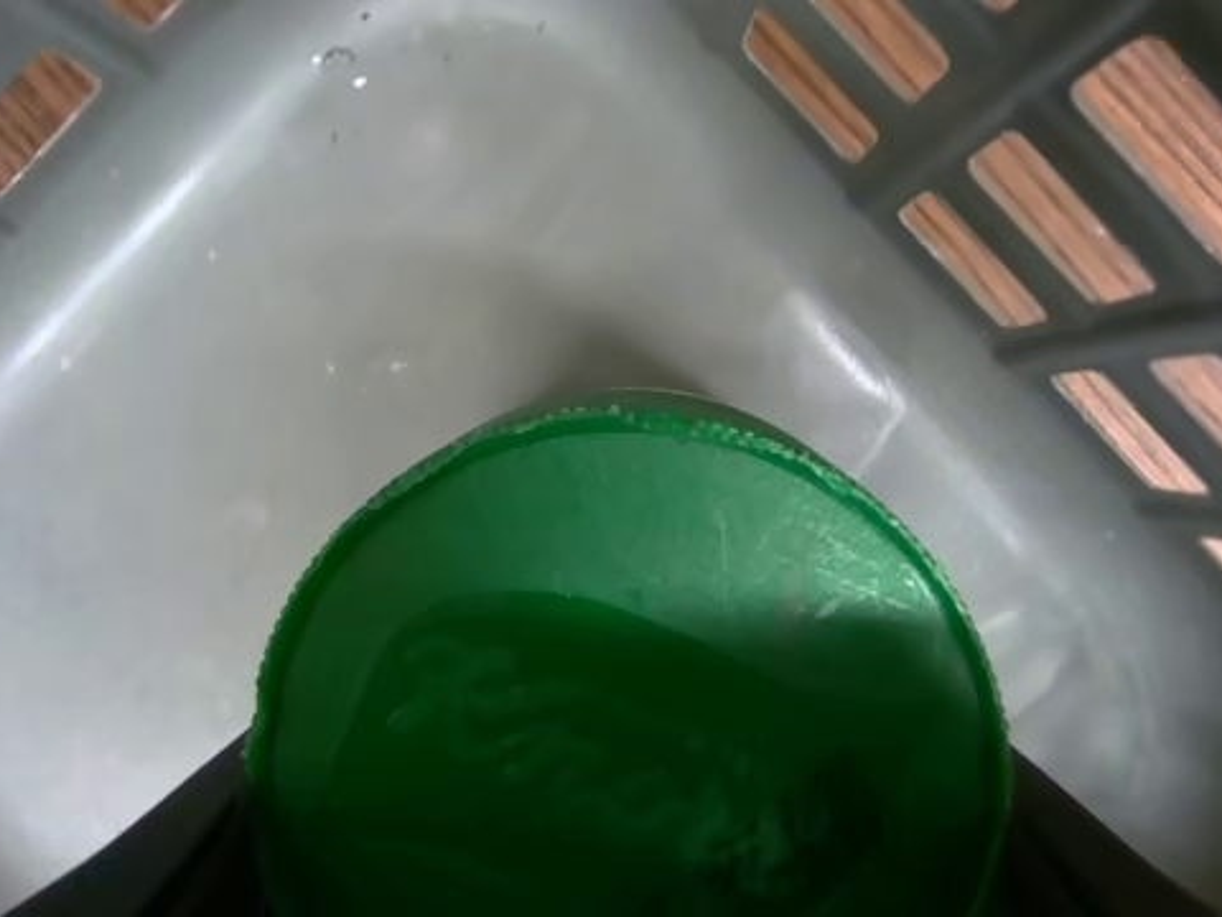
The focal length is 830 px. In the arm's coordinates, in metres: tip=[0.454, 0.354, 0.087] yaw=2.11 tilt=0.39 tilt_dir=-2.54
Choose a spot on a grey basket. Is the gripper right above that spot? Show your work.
Grey basket: pixel (105, 284)
Going straight down, the gripper lands at: (605, 752)
Error right in the image ~ -0.094 m
Error up in the image ~ 0.062 m
Image right, in the arm's axes = (cos(yaw), sin(yaw)) = (cos(2.11), sin(2.11)) = (-0.513, 0.858)
Image up, in the arm's axes = (-sin(yaw), cos(yaw)) = (-0.858, -0.513)
Move = error right * image right + error up * image up = -0.094 * (-0.513, 0.858) + 0.062 * (-0.858, -0.513) = (-0.005, -0.112) m
New position = tip + move = (0.454, 0.354) + (-0.005, -0.112) = (0.449, 0.242) m
Distance to move = sqrt((-0.005)**2 + (-0.112)**2) = 0.112 m
Lined up (within 0.02 m)? 0.112 >= 0.02, so no
